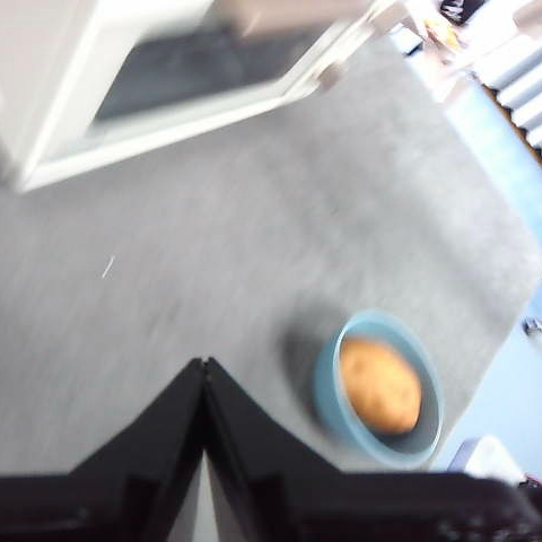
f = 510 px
| left or right the bowl at pixel (330, 385) | right |
| the bowl at pixel (330, 385) depth from viewpoint | 40 centimeters |
